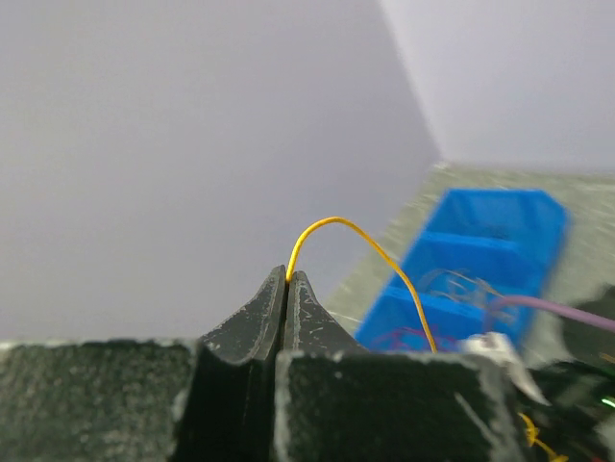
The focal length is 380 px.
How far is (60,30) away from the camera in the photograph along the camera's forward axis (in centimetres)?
56.9

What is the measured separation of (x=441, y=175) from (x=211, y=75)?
71.3cm

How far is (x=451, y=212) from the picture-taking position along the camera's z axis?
2.871 ft

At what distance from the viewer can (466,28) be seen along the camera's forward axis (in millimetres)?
832

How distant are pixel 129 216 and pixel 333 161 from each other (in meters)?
0.485

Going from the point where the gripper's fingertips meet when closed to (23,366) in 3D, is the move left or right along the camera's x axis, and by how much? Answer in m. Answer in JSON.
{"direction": "left", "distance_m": 0.019}

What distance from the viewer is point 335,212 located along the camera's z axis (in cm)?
96.5

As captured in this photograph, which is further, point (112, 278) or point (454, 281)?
point (454, 281)

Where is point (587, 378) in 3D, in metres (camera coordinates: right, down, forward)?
(0.267, 0.138, 0.353)

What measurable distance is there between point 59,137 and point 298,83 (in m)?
0.481

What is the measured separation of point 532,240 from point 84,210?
87.3cm

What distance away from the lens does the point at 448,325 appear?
681 mm

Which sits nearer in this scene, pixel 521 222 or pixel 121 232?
pixel 121 232

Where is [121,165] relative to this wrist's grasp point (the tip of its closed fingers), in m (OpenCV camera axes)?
(-0.321, -0.139, 0.513)

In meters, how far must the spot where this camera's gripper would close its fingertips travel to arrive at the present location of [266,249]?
0.724

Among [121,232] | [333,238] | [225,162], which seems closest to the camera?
[121,232]

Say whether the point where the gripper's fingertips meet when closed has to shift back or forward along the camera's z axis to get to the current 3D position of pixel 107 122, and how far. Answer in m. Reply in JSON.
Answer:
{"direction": "forward", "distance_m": 0.485}

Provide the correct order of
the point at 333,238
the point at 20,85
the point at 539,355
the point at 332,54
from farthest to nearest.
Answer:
the point at 333,238
the point at 332,54
the point at 539,355
the point at 20,85

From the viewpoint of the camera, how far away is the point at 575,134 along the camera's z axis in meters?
0.835

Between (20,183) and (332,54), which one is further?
(332,54)

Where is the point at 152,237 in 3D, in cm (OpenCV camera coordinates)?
(-29.5, 0.7, 71.9)

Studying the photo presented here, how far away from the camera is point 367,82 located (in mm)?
946

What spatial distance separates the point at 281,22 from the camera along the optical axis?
0.782 m

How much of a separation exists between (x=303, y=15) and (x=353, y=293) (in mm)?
648

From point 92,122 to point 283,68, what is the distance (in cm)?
39.7

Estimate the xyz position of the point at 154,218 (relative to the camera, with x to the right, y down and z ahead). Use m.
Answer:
(-0.289, -0.028, 0.714)

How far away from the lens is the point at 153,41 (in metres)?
0.649
